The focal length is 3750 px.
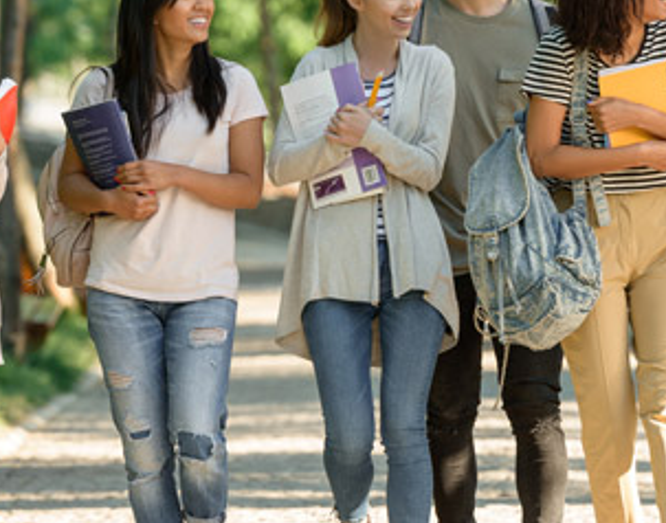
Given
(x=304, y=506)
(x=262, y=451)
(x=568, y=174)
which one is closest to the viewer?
(x=568, y=174)

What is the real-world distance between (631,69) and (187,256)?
1.39 metres

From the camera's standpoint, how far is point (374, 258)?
1061cm

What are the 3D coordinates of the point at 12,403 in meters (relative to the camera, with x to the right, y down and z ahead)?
(-1.85, 0.82, 21.69)

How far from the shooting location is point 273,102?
216ft

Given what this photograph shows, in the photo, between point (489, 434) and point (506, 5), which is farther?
point (489, 434)

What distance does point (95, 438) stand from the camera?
20.2 m

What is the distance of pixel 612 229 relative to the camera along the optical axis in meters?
10.5

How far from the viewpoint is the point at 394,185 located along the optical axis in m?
10.7

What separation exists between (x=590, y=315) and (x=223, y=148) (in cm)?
121

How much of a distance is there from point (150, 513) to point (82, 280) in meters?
0.71

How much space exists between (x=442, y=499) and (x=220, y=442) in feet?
2.31

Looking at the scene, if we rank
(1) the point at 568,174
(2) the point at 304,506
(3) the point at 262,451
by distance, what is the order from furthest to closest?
(3) the point at 262,451 > (2) the point at 304,506 > (1) the point at 568,174

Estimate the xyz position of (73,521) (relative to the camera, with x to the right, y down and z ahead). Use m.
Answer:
(-1.02, 1.03, 14.84)

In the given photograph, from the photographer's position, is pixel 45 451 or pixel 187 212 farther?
pixel 45 451

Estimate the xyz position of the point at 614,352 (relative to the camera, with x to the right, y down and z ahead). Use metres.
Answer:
(0.80, 0.26, 10.66)

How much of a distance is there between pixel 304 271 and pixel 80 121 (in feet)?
2.54

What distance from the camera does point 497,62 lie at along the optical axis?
1116 cm

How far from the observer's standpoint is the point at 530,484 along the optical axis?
430 inches

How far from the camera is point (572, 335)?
35.2 ft

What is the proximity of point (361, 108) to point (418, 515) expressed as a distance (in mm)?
1188

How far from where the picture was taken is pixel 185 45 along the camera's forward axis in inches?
432

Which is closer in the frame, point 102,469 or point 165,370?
point 165,370
